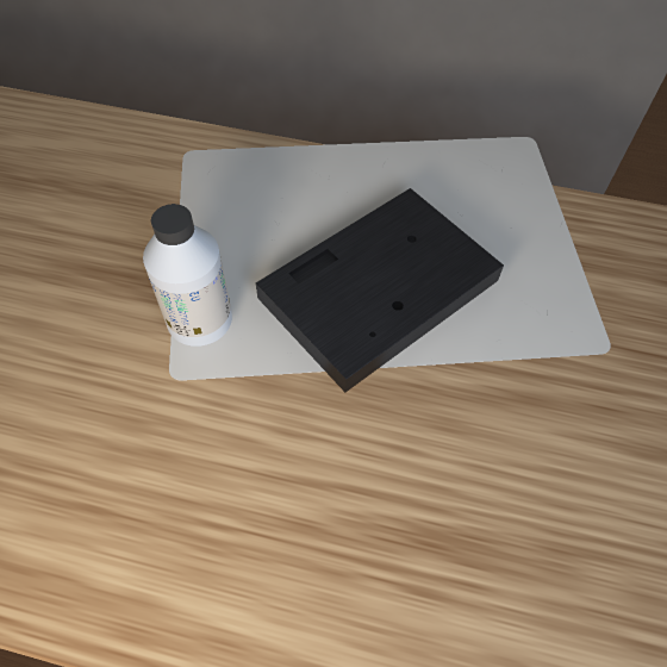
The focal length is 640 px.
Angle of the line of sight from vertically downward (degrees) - 33 degrees
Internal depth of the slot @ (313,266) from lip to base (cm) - 0.6 cm
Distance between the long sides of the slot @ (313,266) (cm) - 1.6 cm
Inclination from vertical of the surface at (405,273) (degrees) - 90 degrees
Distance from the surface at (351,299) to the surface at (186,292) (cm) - 14.9 cm
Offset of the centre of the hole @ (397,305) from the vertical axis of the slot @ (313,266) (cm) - 8.7 cm
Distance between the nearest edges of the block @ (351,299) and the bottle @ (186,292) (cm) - 2.7 cm
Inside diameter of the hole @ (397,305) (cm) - 1.0 cm
